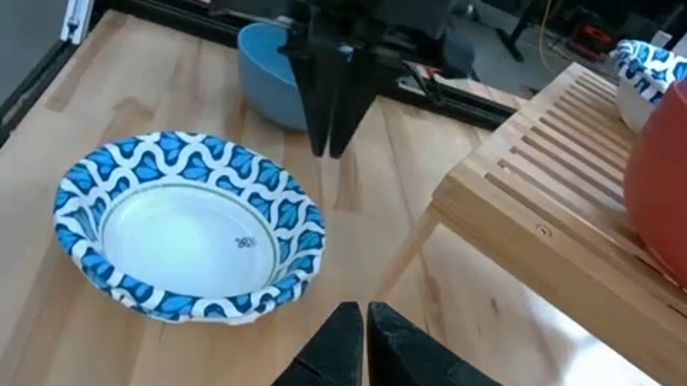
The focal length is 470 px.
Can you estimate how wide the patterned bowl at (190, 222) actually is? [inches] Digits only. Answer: 6.9
